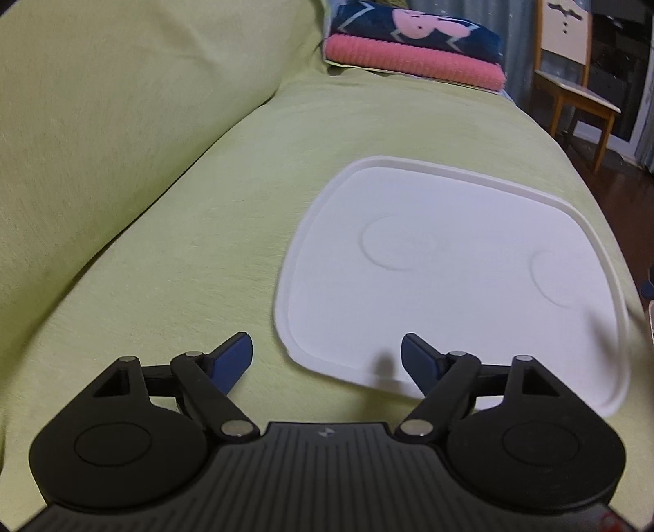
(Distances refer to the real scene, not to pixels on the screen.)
Q1. how far pixel (243,328) from pixel (212,244)
A1. about 92 mm

Q2. how far pixel (226,95) from pixel (231,40)
A2. about 100 mm

Q3. how far pixel (251,281) from pixel (460,65)
A3. about 773 mm

Q4. is pixel (226,95) closer than 200 mm to the camera
A4. no

Q5. What is the depth value of pixel (446,113)?
A5. about 439 mm

